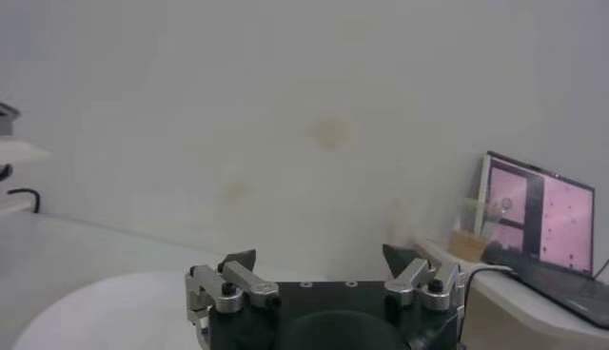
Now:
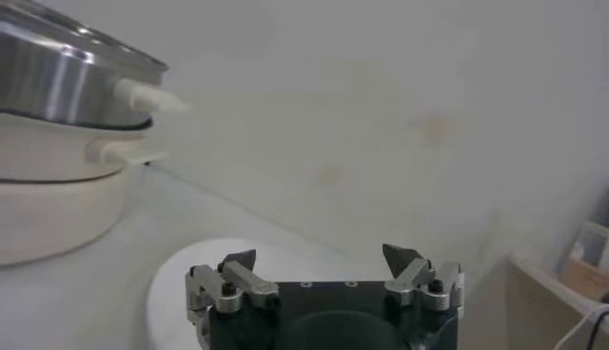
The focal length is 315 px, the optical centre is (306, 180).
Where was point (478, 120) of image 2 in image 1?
[362, 121]
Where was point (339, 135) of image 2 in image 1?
[237, 152]
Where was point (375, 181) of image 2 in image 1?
[280, 190]
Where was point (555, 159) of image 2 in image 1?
[432, 146]
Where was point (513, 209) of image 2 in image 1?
[407, 195]
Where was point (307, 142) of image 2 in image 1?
[207, 163]
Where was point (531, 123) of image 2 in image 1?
[407, 117]
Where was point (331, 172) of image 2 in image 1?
[236, 188]
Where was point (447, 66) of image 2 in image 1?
[326, 75]
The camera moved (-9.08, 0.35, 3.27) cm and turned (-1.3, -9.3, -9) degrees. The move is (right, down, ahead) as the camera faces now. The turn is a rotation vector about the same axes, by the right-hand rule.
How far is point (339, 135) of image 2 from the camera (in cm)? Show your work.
Same point in image 1: (237, 152)
Lens distortion: small
With the camera's turn undone = (237, 152) rotated by (1.3, 9.3, 9) degrees = (295, 139)
Shift in x = 295 - 339 = -44 px
Pixels from centre = 295 - 306 = -11 px
Depth = (focal length * move right - pixels from centre * move ahead) / shift = (315 * (-9.08) - (-11) * 3.27) / (-44) = (-2860.2 - (-35.97)) / (-44) = -2824.23 / (-44) = 64.2 cm
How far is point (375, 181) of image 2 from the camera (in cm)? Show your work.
Same point in image 1: (280, 190)
Lens distortion: small
With the camera's turn undone = (280, 190) rotated by (1.3, 9.3, 9) degrees = (330, 183)
Shift in x = 330 - 375 = -45 px
Pixels from centre = 330 - 306 = 24 px
Depth = (focal length * move right - pixels from centre * move ahead) / shift = (315 * (-9.08) - 24 * 3.27) / (-45) = (-2860.2 - 78.48) / (-45) = -2938.68 / (-45) = 65.3 cm
